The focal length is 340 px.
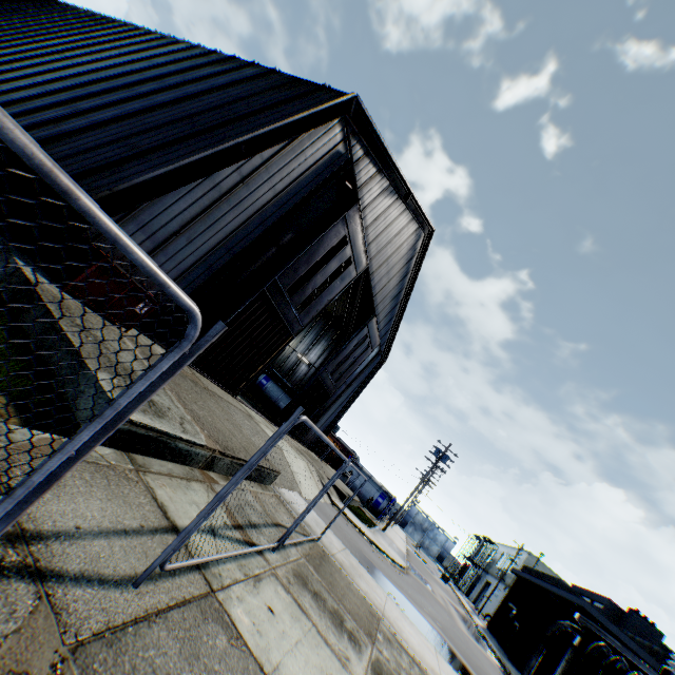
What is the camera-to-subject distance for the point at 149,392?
1.93m

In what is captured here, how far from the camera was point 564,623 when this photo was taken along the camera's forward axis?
5289mm

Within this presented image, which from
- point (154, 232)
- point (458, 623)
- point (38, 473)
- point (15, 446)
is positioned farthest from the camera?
point (458, 623)

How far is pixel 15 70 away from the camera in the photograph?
47.5 feet

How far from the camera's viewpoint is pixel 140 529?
3.86 metres

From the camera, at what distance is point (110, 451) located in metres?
4.71

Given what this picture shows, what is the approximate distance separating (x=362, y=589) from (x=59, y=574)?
8650 mm

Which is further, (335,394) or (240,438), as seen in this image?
(335,394)

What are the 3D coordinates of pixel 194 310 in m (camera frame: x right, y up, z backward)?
(-0.77, 0.15, -1.83)

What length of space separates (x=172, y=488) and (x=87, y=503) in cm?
185

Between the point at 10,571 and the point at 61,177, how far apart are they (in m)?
2.87

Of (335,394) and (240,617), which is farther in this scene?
(335,394)

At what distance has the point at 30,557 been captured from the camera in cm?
257

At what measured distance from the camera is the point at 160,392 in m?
7.06

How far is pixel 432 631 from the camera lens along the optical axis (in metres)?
13.0

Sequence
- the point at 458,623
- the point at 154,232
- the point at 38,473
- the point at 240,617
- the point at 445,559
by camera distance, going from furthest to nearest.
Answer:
the point at 445,559
the point at 458,623
the point at 154,232
the point at 240,617
the point at 38,473

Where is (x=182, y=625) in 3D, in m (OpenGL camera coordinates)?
(-1.47, -2.74, -3.21)

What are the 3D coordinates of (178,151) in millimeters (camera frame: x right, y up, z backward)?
(-4527, 5309, -9625)

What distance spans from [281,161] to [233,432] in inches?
359

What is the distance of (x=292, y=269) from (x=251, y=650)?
1314 cm

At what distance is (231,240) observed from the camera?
12.0m

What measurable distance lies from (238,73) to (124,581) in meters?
17.1

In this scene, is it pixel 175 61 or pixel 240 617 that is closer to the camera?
pixel 240 617
